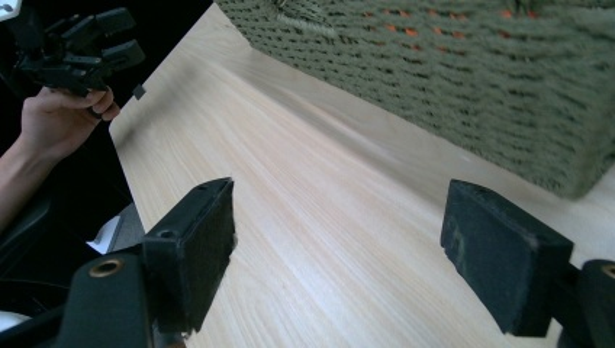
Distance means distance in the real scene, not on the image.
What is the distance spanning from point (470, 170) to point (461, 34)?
0.098 metres

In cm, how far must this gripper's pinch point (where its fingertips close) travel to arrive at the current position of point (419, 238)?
10.6

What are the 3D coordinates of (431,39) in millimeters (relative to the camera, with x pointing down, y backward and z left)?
(-61, -141, -56)

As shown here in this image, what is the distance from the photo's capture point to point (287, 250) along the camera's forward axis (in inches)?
9.55

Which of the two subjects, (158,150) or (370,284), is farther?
(158,150)

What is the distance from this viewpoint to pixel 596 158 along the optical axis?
0.440 ft

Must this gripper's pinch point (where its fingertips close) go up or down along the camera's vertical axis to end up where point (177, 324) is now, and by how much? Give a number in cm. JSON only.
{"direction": "down", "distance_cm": 2.5}

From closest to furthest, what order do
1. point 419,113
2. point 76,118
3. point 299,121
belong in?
1. point 419,113
2. point 299,121
3. point 76,118

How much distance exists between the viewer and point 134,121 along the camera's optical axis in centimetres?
52.3

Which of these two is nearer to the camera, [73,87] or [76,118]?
[73,87]

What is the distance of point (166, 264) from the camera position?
6.6cm

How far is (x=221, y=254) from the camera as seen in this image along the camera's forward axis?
0.088m

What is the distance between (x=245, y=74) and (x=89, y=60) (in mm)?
182

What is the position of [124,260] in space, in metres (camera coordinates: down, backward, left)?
(0.018, -0.066, 0.038)

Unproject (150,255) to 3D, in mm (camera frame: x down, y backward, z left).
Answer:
(17, -65, 33)

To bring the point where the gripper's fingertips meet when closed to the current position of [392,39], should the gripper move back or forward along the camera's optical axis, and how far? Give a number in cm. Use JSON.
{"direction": "forward", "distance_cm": 5.1}

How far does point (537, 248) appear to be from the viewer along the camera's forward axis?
0.211 feet

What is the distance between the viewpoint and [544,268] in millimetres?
65

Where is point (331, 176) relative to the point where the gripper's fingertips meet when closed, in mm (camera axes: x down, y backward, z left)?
(-7, -140, -11)

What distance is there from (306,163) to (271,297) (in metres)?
0.112

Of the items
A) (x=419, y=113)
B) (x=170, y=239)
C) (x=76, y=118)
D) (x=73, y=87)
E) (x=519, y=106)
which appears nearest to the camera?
(x=170, y=239)

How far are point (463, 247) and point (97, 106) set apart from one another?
50.0 cm

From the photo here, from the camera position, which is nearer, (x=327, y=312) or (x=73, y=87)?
(x=327, y=312)

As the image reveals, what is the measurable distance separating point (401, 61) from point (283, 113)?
0.535 feet

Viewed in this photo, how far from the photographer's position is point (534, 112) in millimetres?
129

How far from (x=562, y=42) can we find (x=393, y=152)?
136 mm

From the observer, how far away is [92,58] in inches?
14.64
